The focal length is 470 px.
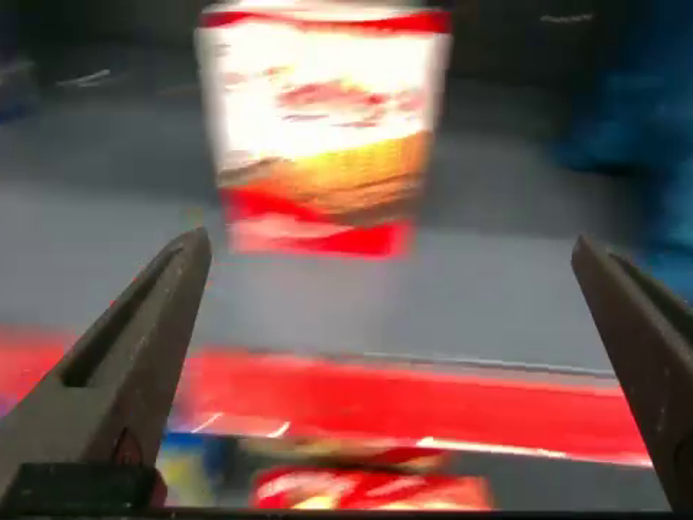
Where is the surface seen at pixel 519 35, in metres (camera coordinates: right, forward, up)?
(0.180, 0.482, 0.234)

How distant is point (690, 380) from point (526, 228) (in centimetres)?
29.0

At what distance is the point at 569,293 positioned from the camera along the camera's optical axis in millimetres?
307

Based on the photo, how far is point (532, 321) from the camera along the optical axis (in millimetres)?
289

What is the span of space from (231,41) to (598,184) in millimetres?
317

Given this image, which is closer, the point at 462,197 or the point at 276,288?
the point at 276,288

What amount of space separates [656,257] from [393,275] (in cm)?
16.9

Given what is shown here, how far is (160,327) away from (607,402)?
0.822ft

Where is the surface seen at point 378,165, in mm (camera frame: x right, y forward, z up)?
(21, 294, 59)

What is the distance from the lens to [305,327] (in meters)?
0.278

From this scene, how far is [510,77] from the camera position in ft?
1.698

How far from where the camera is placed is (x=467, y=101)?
1.576 ft

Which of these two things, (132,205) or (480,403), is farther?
(132,205)

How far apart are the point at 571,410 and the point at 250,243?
22.4 centimetres

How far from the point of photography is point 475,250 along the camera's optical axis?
1.094 ft

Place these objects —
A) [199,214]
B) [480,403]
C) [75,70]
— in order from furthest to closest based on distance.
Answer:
[75,70]
[199,214]
[480,403]

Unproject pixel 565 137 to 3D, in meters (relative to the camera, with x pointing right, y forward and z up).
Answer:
(0.210, 0.443, 0.117)

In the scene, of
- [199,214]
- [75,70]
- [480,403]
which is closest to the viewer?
[480,403]

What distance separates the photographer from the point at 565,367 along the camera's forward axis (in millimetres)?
266

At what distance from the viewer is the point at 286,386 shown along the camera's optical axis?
10.19 inches

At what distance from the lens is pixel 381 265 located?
319mm

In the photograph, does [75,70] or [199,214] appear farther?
[75,70]

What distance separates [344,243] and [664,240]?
20.6 cm
